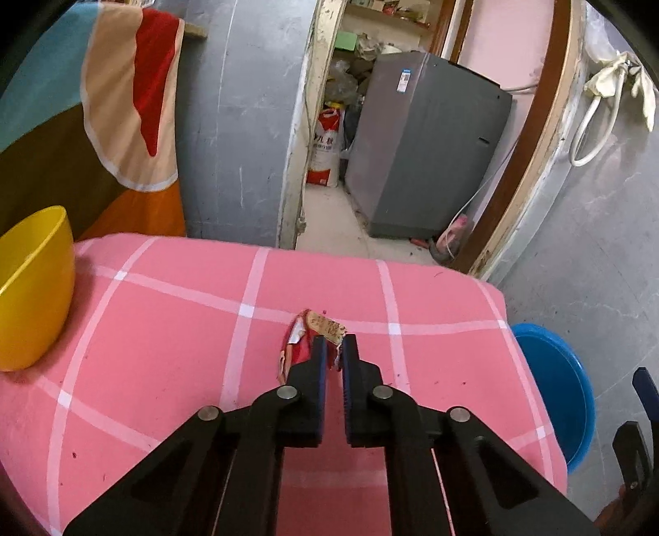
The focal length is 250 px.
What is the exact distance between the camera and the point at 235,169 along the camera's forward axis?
0.491 metres

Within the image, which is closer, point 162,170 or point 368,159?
point 162,170

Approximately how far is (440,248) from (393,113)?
643mm

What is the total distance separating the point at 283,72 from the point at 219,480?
1.796 feet

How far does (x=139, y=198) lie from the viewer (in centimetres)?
27.4

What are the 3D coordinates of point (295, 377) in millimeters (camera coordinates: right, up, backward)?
(-13, -36, -87)

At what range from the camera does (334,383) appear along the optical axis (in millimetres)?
141

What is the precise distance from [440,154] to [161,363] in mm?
1066

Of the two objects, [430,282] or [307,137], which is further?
[307,137]

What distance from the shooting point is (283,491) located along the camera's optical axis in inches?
3.54

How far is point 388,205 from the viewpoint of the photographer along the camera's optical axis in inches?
40.10

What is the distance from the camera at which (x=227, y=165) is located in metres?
0.481

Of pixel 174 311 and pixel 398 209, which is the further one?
pixel 398 209

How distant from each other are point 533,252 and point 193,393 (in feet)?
3.279

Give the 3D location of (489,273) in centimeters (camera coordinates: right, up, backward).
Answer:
(60.6, 1.6, -82.9)

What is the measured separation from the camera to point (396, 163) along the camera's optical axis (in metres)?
0.877

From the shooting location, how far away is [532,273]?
693mm
